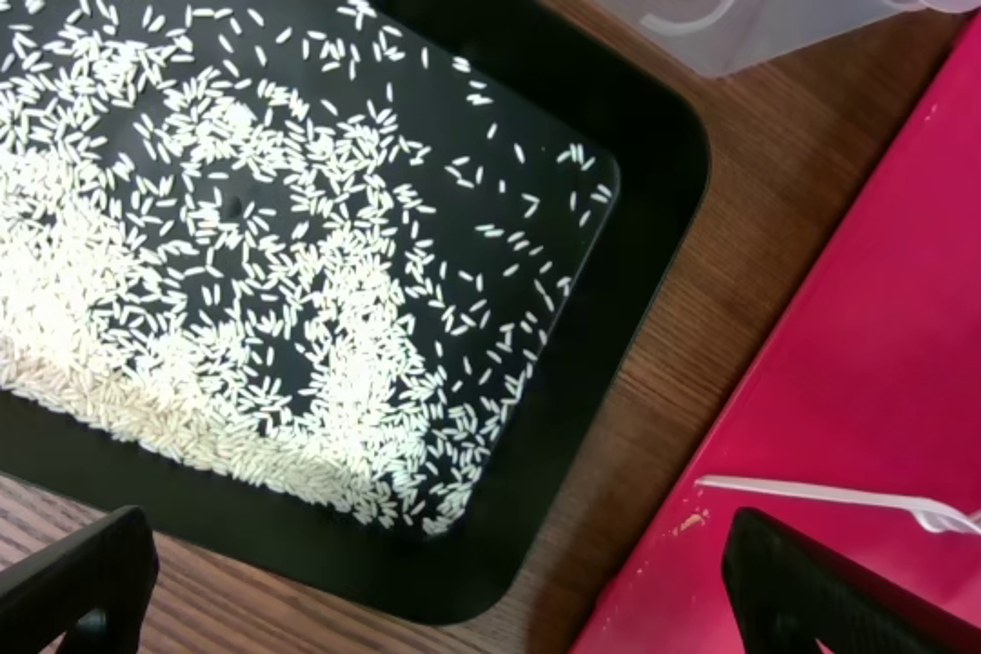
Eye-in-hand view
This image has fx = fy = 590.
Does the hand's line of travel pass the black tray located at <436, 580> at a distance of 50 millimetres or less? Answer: No.
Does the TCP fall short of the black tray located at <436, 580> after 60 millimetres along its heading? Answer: Yes.
